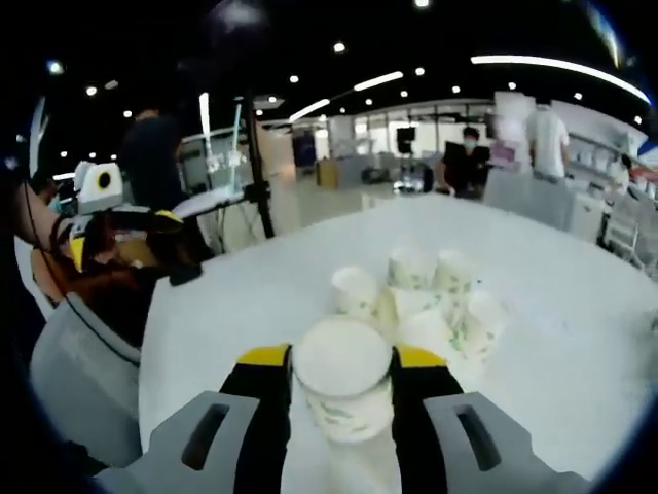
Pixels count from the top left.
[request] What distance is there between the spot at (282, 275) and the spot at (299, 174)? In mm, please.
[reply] 5420 millimeters
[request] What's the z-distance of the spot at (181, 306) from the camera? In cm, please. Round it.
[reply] 35 centimeters
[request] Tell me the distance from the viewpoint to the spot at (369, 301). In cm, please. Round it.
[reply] 25 centimeters
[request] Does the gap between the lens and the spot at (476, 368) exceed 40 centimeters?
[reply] no
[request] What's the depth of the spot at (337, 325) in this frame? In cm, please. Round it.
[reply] 12 centimeters
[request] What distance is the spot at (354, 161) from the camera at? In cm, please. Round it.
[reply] 496 centimeters
